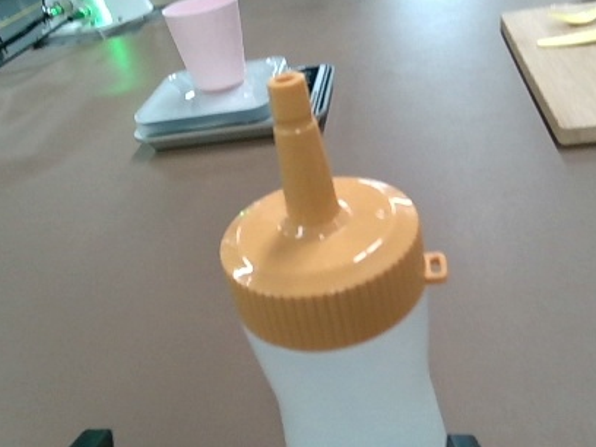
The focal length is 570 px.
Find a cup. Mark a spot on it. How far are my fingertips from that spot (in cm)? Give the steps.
Where the fingertips would meet: at (284, 445), depth ≈ 16.4 cm
Cup: at (203, 21), depth ≈ 54.1 cm
Ahead = object depth - fingertip depth = 54.1 - 16.4 = 37.7 cm
Right of the fingertips ≈ -10.3 cm
Down from the fingertips ≈ -26.9 cm
Straight-line distance = sqrt(ahead^2 + right^2 + down^2) = sqrt(37.7^2 + (-10.3)^2 + (-26.9)^2) = 47.4 cm
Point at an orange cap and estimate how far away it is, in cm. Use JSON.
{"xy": [326, 265], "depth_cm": 13.0}
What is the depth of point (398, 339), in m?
0.140
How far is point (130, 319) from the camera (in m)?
0.380
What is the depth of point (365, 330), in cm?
13.4
